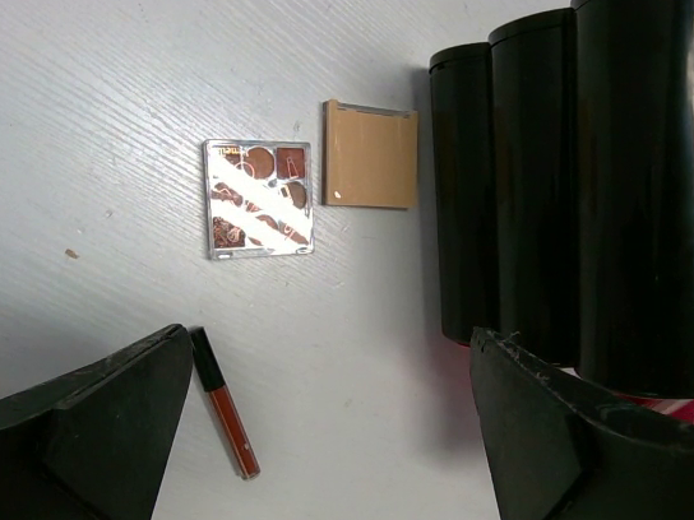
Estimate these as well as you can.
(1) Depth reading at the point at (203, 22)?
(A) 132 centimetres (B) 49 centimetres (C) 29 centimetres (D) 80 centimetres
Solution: C
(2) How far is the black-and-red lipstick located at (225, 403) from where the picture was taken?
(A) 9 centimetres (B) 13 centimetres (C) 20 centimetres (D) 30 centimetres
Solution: D
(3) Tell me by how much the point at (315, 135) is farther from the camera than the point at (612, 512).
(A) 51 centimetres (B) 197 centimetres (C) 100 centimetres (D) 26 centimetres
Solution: D
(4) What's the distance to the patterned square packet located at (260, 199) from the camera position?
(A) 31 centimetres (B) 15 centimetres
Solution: A
